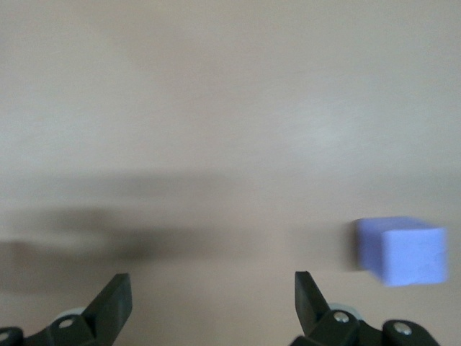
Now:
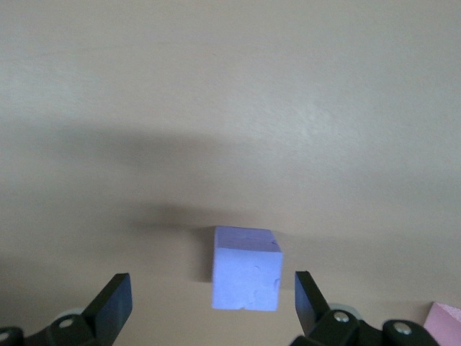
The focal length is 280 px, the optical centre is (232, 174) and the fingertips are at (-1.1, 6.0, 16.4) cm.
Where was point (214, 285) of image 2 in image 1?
[386, 266]
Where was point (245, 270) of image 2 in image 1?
[411, 248]
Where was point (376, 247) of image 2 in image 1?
out of view
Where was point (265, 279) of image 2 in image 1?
[428, 254]
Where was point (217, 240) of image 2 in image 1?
[368, 229]
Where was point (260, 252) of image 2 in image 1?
[419, 231]
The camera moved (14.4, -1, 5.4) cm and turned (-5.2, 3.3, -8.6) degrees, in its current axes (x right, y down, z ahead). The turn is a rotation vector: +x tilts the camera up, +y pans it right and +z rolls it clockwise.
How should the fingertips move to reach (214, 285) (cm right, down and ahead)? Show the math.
In image 1: (386, 266)
Lens distortion: small
Corrected for the turn = (386, 266) rotated by (5.2, -3.3, 8.6) degrees = (349, 256)
Disparity in x = 349 − 214 = 135 px
Pixels from centre = 349 − 232 = 117 px
Depth = (focal length × move right − pixels from centre × move ahead) / disparity = (280 × 14.4 − 117 × 5.4) / 135 = (4032 − 631.8) / 135 = 3400.2 / 135 = 25.2 cm
Right of the camera = (x − centre x) × depth / focal length = (214 − 232) × 25.2 / 280 = -1.6 cm
Down from the camera = (y − centre y) × depth / focal length = (285 − 174) × 25.2 / 280 = 10.0 cm
From the fingertips = (right, down, depth) − fingertips = (-1.6, 10.0, 25.2) − (-1.1, 6.0, 16.4) = (-0.5, 4.0, 8.8) cm
Between the fingers? no
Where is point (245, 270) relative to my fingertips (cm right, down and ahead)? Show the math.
In image 1: (411, 248)
Lens distortion: small
Corrected for the turn = (411, 248) rotated by (5.2, -3.3, 8.6) degrees = (375, 243)
Disparity in x = 375 − 245 = 130 px
Pixels from centre = 375 − 232 = 143 px
Depth = (focal length × move right − pixels from centre × move ahead) / disparity = (280 × 14.4 − 143 × 5.4) / 130 = (4032 − 772.2) / 130 = 3259.8 / 130 = 25.1 cm
Right of the camera = (x − centre x) × depth / focal length = (245 − 232) × 25.1 / 280 = 1.2 cm
Down from the camera = (y − centre y) × depth / focal length = (270 − 174) × 25.1 / 280 = 8.6 cm
From the fingertips = (right, down, depth) − fingertips = (1.2, 8.6, 25.1) − (-1.1, 6.0, 16.4) = (2.3, 2.6, 8.7) cm
Between the fingers? no
